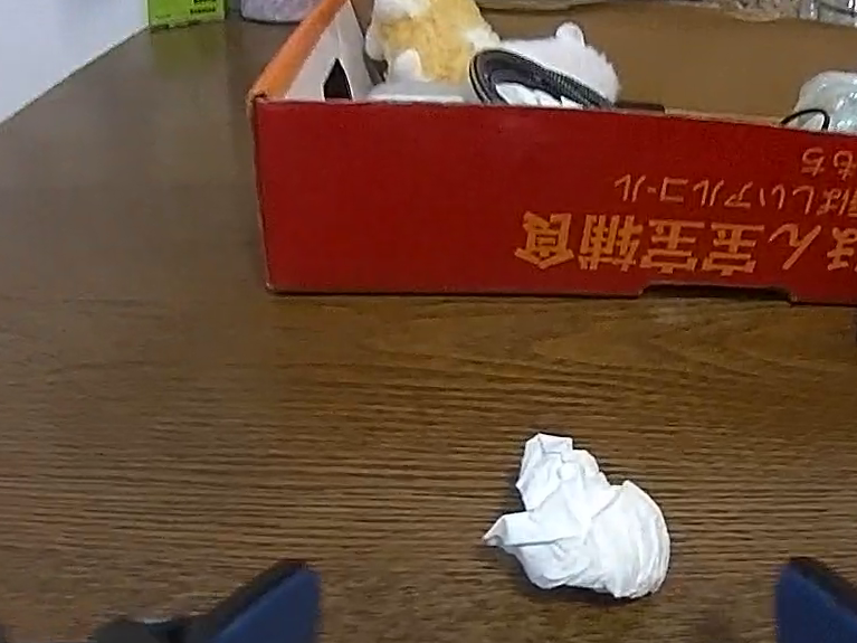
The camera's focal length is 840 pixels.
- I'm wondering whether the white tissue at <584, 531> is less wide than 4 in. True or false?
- True.
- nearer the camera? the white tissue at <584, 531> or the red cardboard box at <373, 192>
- The white tissue.
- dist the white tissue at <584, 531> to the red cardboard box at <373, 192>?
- 14.0 cm.
